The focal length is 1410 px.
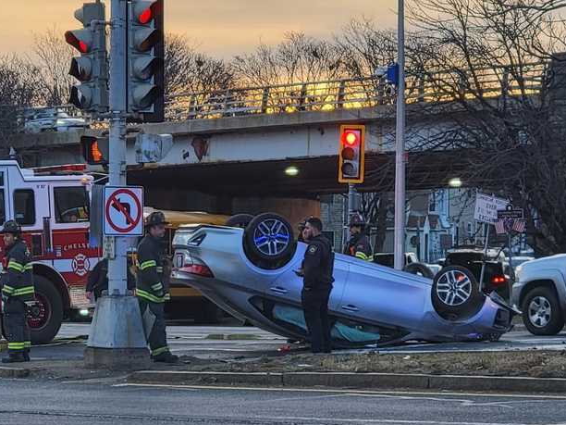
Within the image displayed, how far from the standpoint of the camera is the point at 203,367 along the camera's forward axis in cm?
1555

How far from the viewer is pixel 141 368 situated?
15.8 metres

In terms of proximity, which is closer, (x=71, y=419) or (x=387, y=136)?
(x=71, y=419)

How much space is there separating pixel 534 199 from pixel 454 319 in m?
15.8

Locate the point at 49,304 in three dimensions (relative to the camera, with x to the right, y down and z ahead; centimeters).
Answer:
(-362, 142, 2174)

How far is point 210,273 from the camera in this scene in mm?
17011

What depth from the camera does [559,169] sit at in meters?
32.8

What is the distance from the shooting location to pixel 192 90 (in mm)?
79043

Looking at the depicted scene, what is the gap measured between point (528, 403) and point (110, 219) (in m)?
5.71

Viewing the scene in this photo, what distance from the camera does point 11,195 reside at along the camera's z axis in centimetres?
2157

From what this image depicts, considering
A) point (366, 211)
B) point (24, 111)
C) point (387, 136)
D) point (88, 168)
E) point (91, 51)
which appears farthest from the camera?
point (366, 211)

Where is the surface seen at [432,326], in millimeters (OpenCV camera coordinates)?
(1910, 1455, 17997)

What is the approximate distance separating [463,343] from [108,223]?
5.17m

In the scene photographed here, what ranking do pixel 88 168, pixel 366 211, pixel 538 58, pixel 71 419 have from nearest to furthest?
pixel 71 419 < pixel 88 168 < pixel 538 58 < pixel 366 211

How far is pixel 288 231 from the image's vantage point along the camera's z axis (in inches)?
679

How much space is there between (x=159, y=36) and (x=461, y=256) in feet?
59.6

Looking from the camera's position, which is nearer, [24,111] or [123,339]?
[123,339]

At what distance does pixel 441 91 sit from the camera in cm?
3478

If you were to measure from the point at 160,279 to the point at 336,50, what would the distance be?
54626 mm

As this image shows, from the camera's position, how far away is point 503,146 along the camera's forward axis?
3292 cm

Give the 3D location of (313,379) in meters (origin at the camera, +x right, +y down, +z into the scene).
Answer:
(0.31, 1.66, 14.04)

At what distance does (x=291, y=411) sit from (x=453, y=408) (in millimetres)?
1317

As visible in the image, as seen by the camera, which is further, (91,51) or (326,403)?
(91,51)
